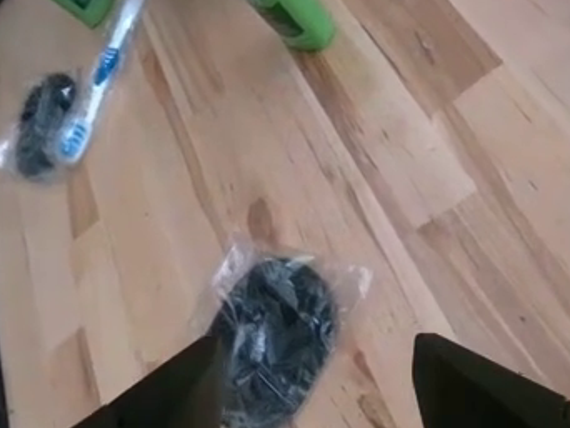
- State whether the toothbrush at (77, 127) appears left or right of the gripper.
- left
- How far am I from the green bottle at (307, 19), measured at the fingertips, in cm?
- about 25.2 cm
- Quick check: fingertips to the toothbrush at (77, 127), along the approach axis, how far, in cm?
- about 33.7 cm
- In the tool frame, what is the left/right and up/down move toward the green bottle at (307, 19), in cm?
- right by 0.7 cm; up by 7.7 cm
